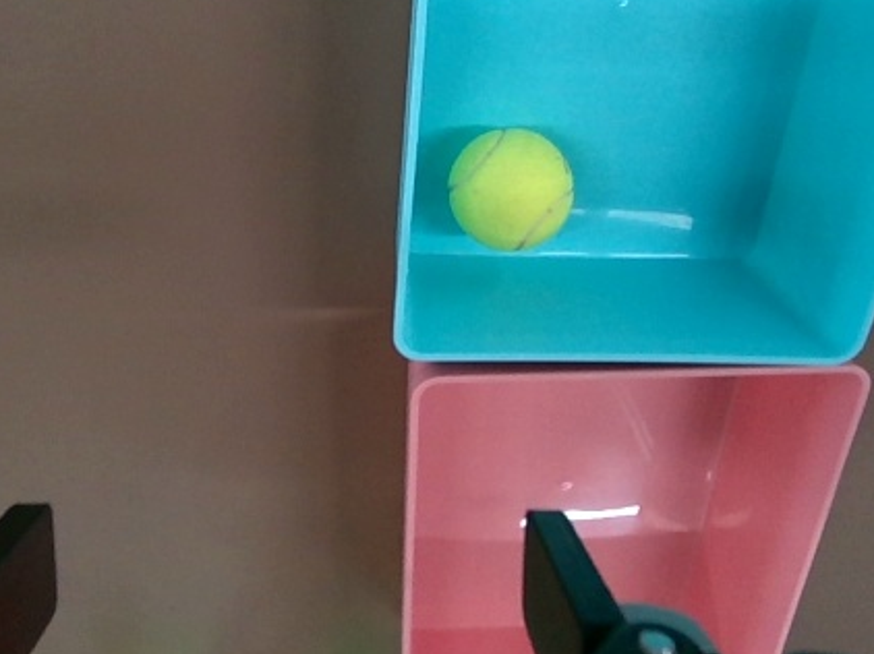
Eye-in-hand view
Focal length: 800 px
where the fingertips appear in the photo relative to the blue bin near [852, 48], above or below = below
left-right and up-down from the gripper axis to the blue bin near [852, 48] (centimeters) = right by 26.9; up by 12.7
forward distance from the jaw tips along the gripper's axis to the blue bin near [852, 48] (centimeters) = 25.4
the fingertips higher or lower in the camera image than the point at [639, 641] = higher
